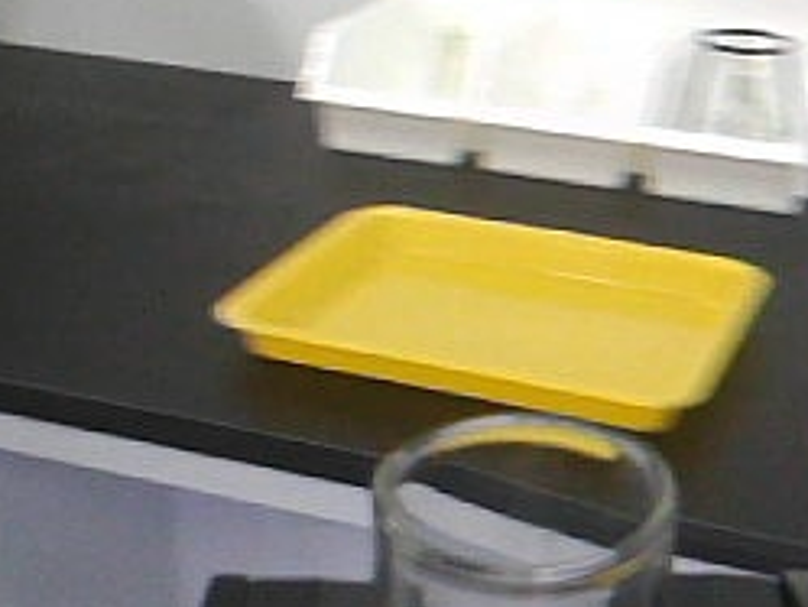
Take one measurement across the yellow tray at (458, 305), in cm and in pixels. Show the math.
Physical span ~ 33.8 cm
Edge pixels: (258, 272), (731, 351)
Span in pixels = sqrt((731 - 258)**2 + (351 - 272)**2) = 480 px
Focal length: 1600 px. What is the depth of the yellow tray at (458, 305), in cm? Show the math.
Distance from the camera = focal length * physical span / span in pixels = 1600 * 33.8 / 480 = 112.7 cm
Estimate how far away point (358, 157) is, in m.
1.488
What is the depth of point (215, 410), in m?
1.004
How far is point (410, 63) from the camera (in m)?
1.640
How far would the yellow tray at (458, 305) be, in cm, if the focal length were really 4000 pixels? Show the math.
Distance from the camera = focal length * physical span / span in pixels = 4000 * 33.8 / 480 = 281.7 cm
